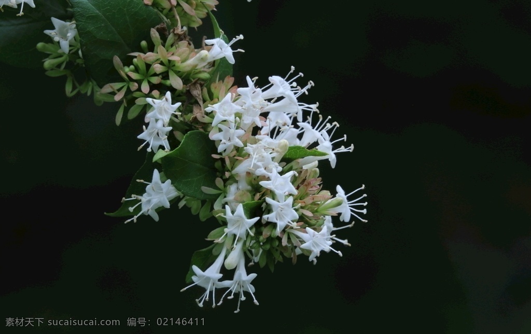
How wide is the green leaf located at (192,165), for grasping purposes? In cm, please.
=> 1.8 cm.
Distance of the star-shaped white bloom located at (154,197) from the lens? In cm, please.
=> 23.7 cm.
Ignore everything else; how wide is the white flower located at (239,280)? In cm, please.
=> 1.0 cm.
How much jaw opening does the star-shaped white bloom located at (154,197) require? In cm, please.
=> 1.2 cm.
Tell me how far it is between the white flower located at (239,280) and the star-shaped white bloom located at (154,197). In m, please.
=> 0.035 m.
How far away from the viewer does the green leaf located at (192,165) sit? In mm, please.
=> 225 mm.
